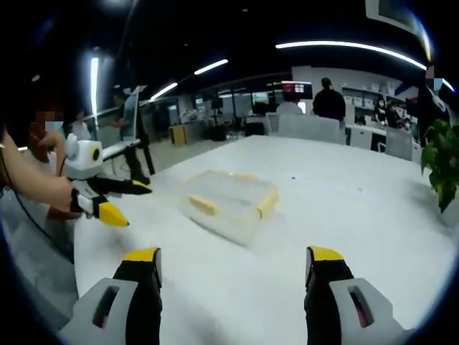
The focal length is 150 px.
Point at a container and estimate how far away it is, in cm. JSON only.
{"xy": [225, 217], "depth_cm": 22.5}
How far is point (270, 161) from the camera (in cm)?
58.5
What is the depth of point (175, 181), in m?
0.504
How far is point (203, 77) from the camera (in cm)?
429.2
